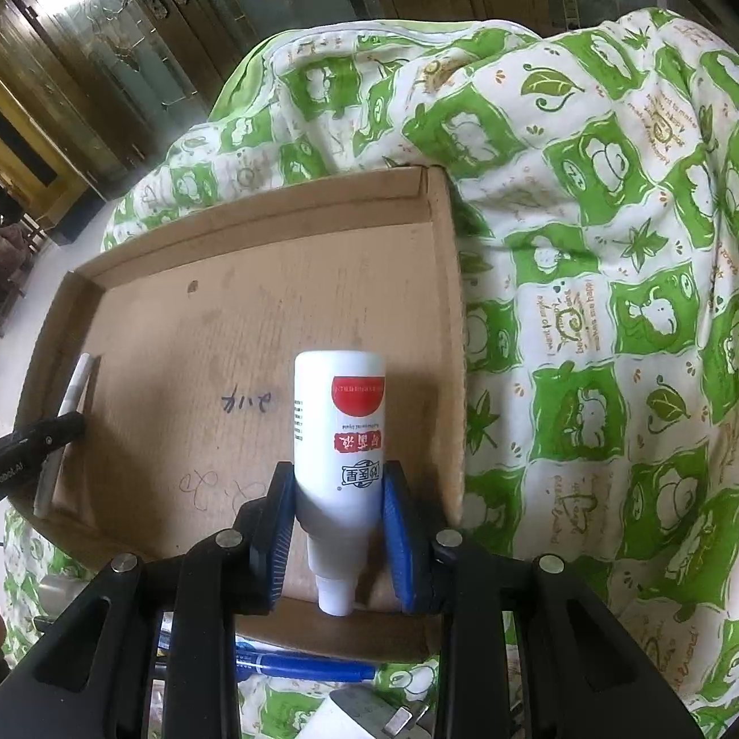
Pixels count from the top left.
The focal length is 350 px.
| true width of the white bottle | 26 mm |
